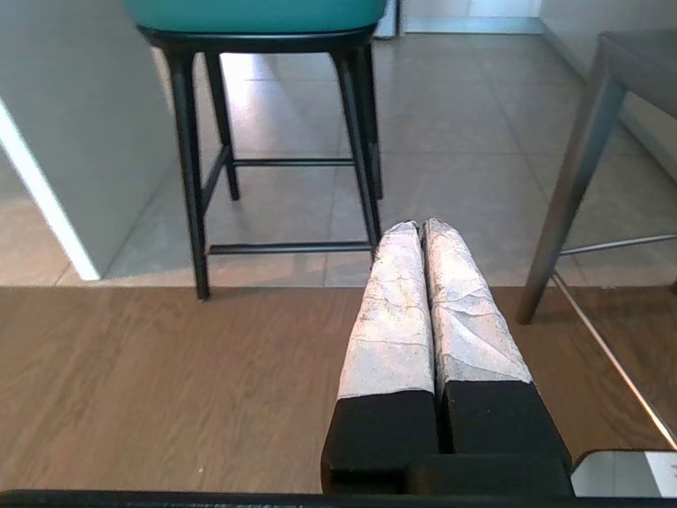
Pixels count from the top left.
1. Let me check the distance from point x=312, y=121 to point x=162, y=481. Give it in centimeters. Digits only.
126.9
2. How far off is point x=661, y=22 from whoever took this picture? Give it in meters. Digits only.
1.283
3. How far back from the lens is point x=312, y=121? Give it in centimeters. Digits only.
168.8
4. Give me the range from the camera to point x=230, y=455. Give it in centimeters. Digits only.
78.7
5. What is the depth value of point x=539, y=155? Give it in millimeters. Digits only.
1444
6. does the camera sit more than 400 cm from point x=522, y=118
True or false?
false
